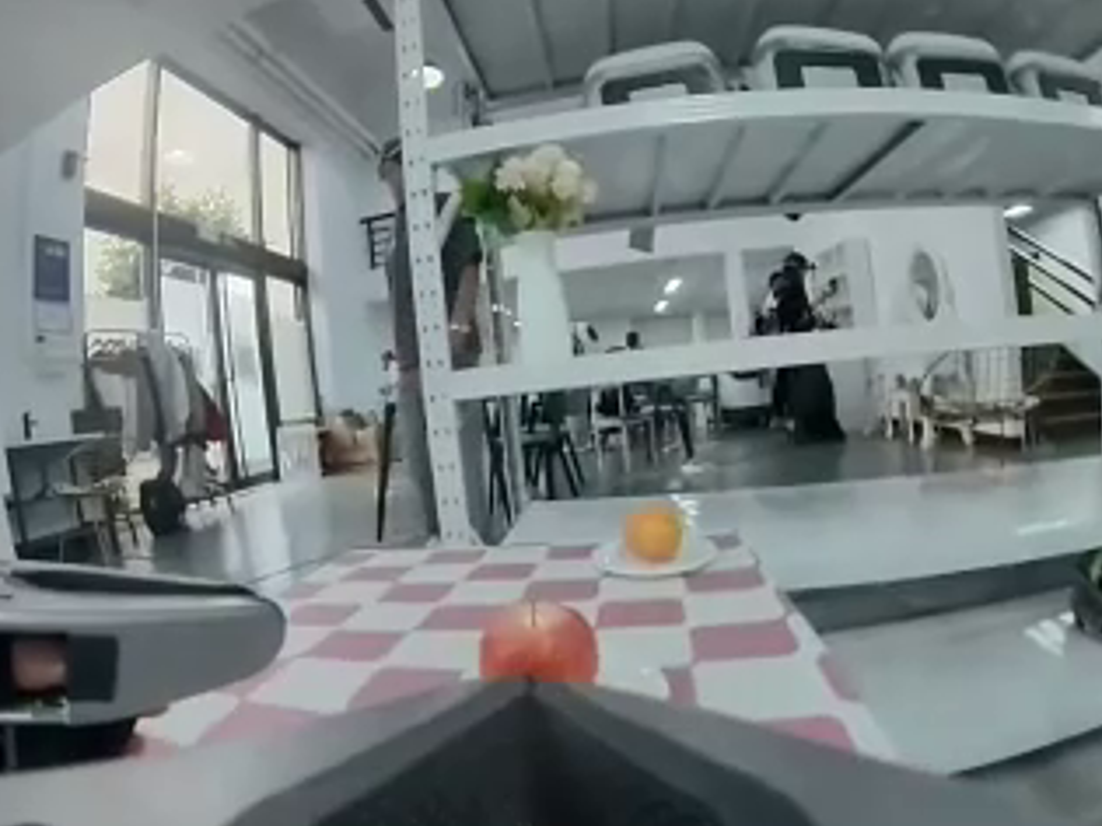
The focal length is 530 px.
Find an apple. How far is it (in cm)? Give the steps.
Location: (544, 642)
Edge pixels: (481, 642), (596, 642)
Size in pixels = 596 − 481 = 115 px
Real size ≈ 7.4 cm
Depth = focal length × real size / size in pixels = 530 × 7.4 / 115 = 34.1 cm
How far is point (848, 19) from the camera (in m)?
1.060
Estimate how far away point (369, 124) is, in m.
5.129
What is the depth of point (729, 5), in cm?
102.6
